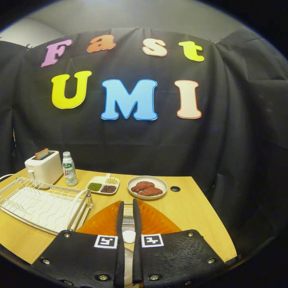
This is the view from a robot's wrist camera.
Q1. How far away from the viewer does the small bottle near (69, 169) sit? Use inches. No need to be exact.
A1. 21

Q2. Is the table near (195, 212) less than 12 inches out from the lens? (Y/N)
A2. N

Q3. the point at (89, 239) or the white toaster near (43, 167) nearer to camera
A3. point at (89, 239)

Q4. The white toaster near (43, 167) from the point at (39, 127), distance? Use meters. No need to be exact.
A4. 0.47

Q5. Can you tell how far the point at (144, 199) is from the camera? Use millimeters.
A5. 525

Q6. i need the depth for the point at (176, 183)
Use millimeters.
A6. 699

